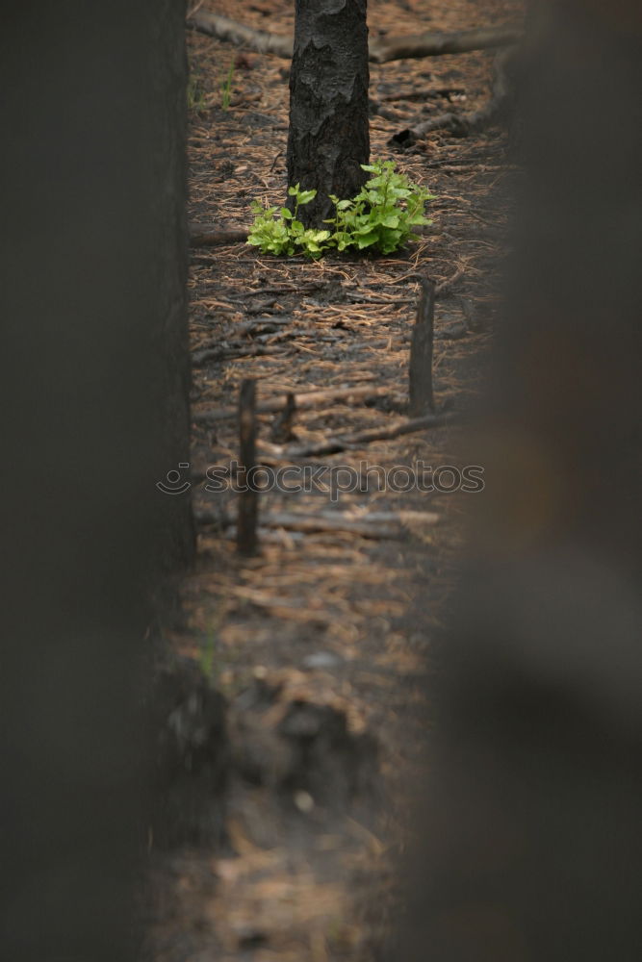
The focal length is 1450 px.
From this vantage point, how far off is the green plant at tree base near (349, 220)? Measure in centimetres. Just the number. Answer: 364.1
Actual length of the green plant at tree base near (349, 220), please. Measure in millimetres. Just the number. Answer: 478
